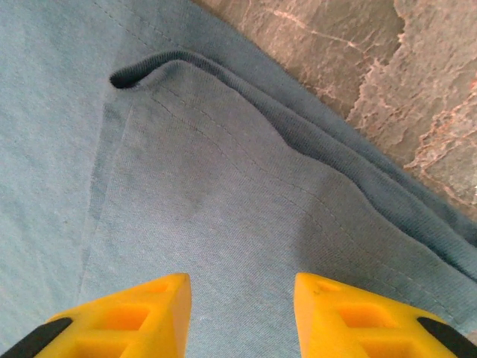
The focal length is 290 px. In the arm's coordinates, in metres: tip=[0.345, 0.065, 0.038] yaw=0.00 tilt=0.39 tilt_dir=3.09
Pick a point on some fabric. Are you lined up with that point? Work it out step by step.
Fabric: at (201, 165)
Spot straight below the gripper: (262, 248)
Gap right in the picture ≈ -0.025 m
Gap up in the picture ≈ 0.030 m
Picture right, in the arm's axes = (cos(yaw), sin(yaw)) = (cos(0.00), sin(0.00)) = (1.000, 0.000)
Picture up, in the arm's axes = (-sin(yaw), cos(yaw)) = (0.000, 1.000)
Move = gap right * picture right + gap up * picture up = -0.025 * (1.000, 0.000) + 0.030 * (0.000, 1.000) = (-0.025, 0.030) m
Goal = tip + move = (0.345, 0.065) + (-0.025, 0.030) = (0.320, 0.095) m
Distance to move = sqrt((-0.025)^2 + 0.030^2) = 0.039 m
Lined up (within 0.02 m)? 0.039 >= 0.02, so no
